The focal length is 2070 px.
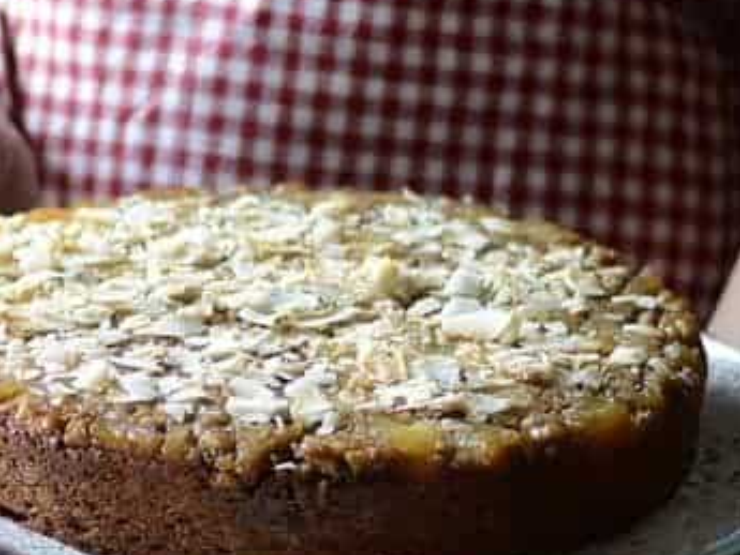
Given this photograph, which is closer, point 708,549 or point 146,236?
point 708,549

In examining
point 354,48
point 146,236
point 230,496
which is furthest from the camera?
point 354,48

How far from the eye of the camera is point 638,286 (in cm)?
70

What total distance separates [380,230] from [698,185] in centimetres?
21

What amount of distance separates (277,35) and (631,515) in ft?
1.03

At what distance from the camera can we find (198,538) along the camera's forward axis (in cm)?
57

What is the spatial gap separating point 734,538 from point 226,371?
5.9 inches

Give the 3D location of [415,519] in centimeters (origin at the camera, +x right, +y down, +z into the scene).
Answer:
(1, 7, 56)

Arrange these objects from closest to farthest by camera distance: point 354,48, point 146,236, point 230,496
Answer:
point 230,496 < point 146,236 < point 354,48

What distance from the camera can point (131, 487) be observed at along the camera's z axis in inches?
22.5

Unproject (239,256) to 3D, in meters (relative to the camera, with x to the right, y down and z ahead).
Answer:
(-0.04, -0.01, 0.69)

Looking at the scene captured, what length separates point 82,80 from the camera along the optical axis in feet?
2.86

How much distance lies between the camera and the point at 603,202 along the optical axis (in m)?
0.87

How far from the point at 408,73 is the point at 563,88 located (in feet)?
0.21

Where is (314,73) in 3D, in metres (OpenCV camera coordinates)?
(-0.02, -0.08, 0.85)

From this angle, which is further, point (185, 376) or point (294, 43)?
point (294, 43)

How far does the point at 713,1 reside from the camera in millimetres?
905

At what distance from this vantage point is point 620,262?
2.37 feet

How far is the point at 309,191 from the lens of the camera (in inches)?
30.5

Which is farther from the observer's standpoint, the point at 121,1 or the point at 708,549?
the point at 121,1

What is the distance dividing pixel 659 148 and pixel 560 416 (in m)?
0.31

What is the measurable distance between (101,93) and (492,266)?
0.79ft

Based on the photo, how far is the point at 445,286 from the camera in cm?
67
